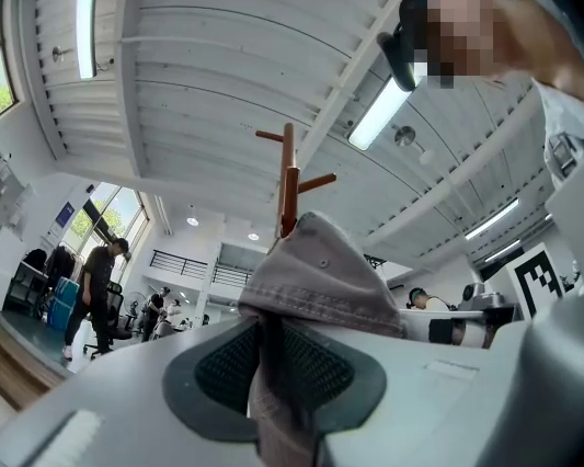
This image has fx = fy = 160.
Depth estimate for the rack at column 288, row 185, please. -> ~18.4 centimetres
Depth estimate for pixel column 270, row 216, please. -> ~225.6 centimetres
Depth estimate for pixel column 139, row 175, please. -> ~155.4 centimetres
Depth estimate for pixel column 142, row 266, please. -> ~441.5 centimetres
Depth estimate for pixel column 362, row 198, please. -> ~229.6 centimetres
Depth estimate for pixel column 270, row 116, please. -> ~138.4 centimetres
